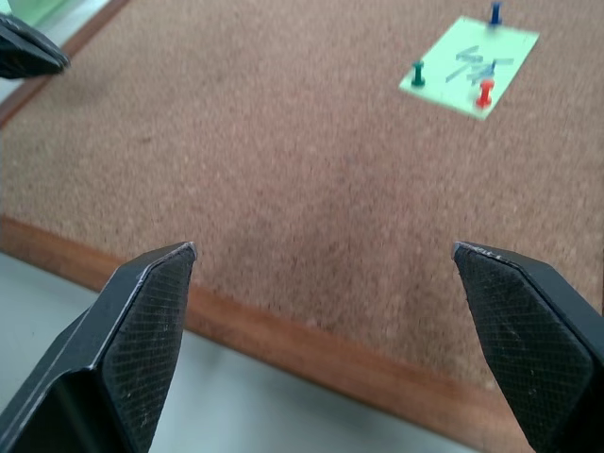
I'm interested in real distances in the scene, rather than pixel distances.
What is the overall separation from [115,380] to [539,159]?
0.190 meters

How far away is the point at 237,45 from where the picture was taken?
253 millimetres

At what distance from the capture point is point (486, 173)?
0.571ft

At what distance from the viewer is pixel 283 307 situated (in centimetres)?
15.6

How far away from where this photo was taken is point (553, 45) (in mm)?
211

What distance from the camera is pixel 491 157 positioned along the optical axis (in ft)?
0.586

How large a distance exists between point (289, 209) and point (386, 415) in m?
0.096

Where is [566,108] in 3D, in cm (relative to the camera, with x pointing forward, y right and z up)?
(18.6, 13.4, 5.9)

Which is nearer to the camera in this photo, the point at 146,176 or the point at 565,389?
the point at 565,389

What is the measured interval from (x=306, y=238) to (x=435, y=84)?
4.73 inches

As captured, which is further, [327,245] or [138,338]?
[327,245]

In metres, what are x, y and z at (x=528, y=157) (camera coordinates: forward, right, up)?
(0.175, 0.108, 0.032)

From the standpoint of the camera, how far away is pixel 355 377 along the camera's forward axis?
0.136 meters

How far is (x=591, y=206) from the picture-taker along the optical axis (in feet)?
0.512

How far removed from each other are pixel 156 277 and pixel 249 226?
102mm

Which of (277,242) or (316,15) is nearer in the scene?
(277,242)

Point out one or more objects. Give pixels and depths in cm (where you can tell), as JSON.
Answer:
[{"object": "blue pushpin", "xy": [494, 12]}, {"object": "green pushpin", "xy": [418, 78], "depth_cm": 21.2}, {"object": "red pushpin", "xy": [485, 93], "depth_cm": 19.6}]

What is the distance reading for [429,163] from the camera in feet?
0.594
